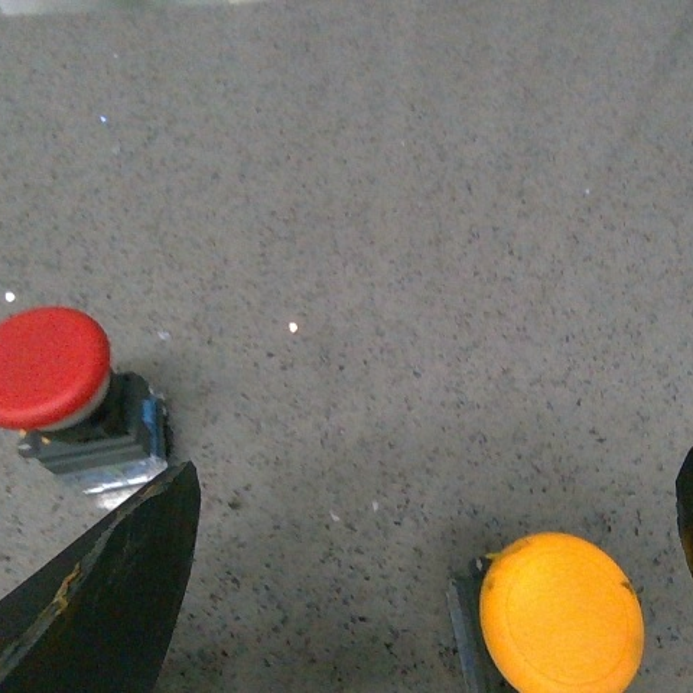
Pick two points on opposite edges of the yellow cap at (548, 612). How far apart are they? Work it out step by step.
Physical size ≈ 3.4 cm
Endpoints: (480, 612), (641, 612)
Size in the image = 641 - 480 = 161 px
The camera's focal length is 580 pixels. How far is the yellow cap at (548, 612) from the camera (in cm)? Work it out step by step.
Depth = focal length × physical size / size in the image = 580 × 3.4 / 161 = 12.2 cm
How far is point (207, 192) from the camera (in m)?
0.294
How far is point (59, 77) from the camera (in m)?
0.344
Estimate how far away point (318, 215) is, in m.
0.290
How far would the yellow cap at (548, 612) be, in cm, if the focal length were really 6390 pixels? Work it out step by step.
Depth = focal length × physical size / size in the image = 6390 × 3.4 / 161 = 134.9 cm
